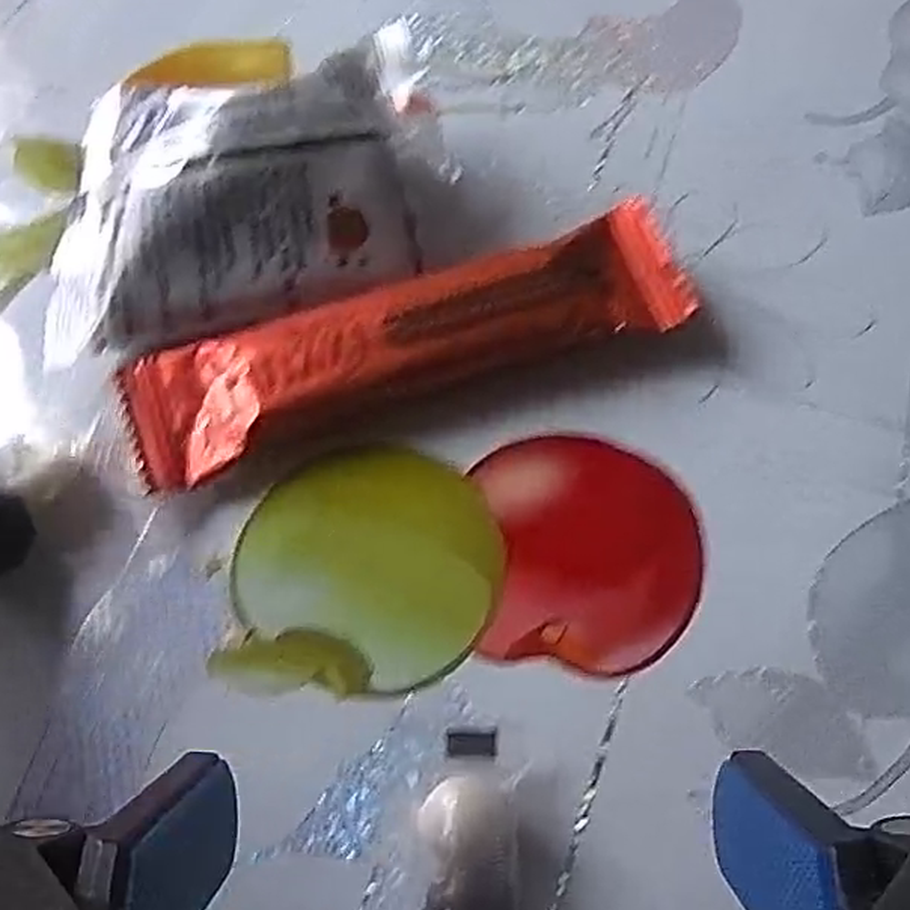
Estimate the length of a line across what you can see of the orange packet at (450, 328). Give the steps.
Real size: about 12.1 cm
Endpoints: (133, 433), (671, 256)
Apparent size = sqrt((671 - 133)^2 + (433 - 256)^2) = 566 px
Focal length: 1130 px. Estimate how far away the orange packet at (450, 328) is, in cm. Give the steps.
Distance = focal length * real size / apparent size = 1130 * 12.1 / 566 = 24.2 cm
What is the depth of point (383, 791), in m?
0.194
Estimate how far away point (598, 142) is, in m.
0.278
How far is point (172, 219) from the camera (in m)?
0.237
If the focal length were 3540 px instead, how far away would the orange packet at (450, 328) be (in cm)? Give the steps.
Distance = focal length * real size / apparent size = 3540 * 12.1 / 566 = 75.7 cm
